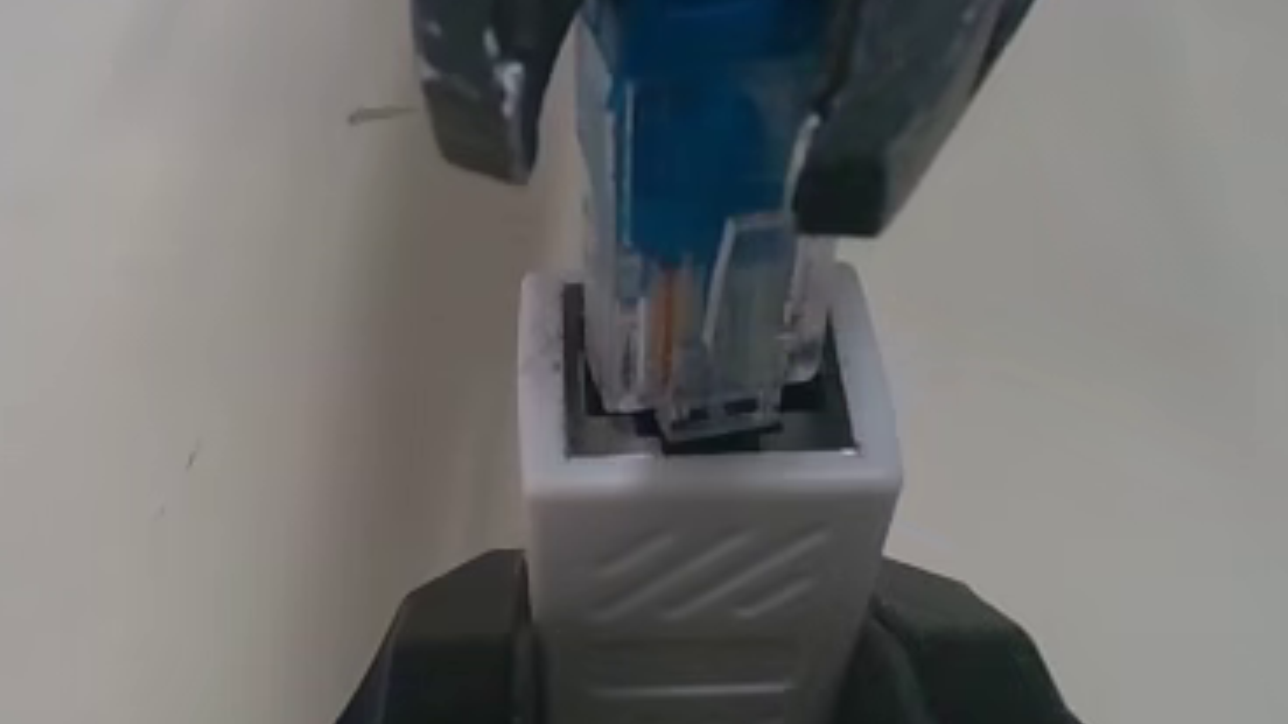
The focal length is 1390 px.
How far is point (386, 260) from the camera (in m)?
0.138
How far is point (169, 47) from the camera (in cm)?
16.2
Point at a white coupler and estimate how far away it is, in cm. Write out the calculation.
Location: (701, 585)
Edge pixels: (529, 537), (885, 530)
Apparent size = sqrt((885 - 529)**2 + (537 - 530)**2) = 356 px
True size ~ 1.9 cm
Depth = focal length * true size / apparent size = 1390 * 1.9 / 356 = 7.4 cm
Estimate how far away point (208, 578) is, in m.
0.113
